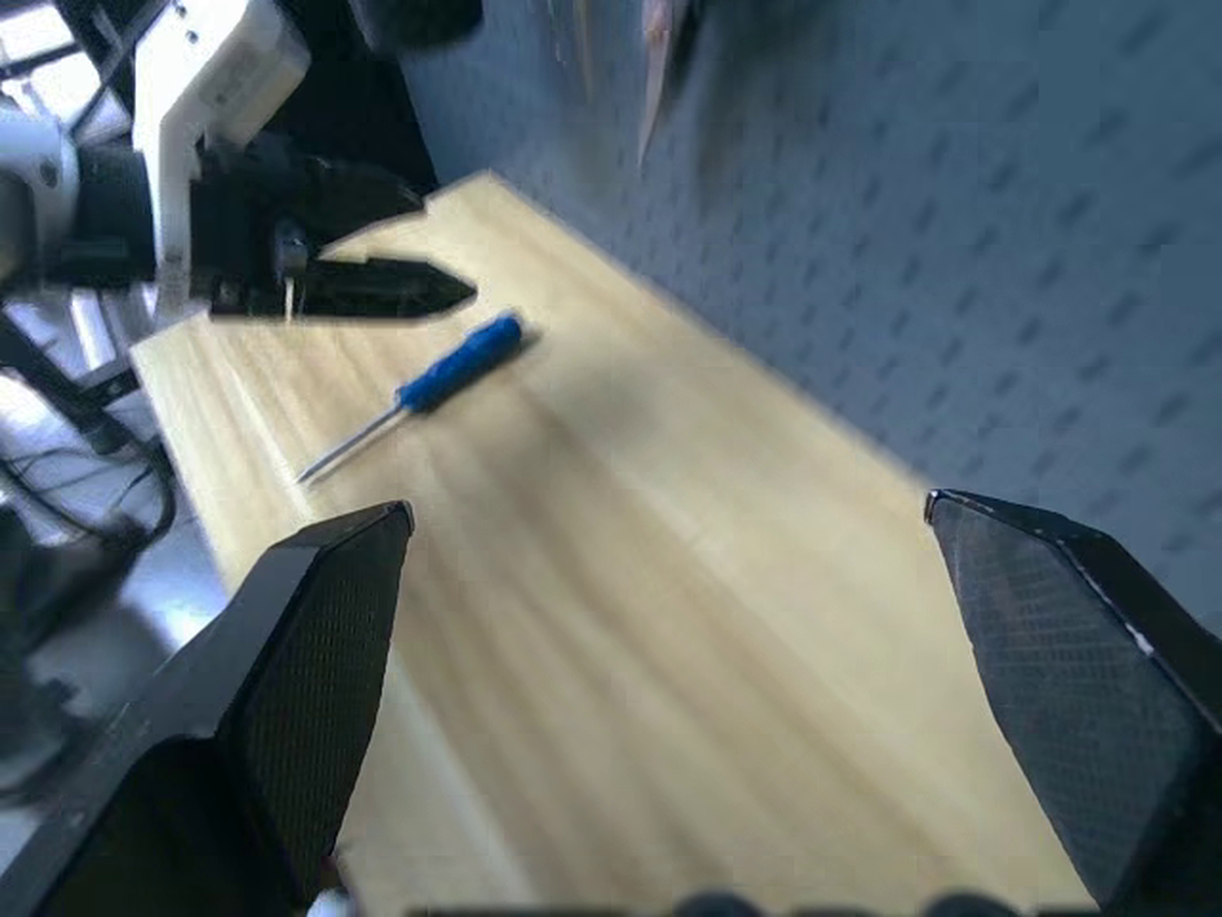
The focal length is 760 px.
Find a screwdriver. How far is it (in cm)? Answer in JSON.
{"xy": [489, 344], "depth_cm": 43.5}
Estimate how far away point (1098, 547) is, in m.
0.08
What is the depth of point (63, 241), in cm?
24.2
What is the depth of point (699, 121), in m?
0.33
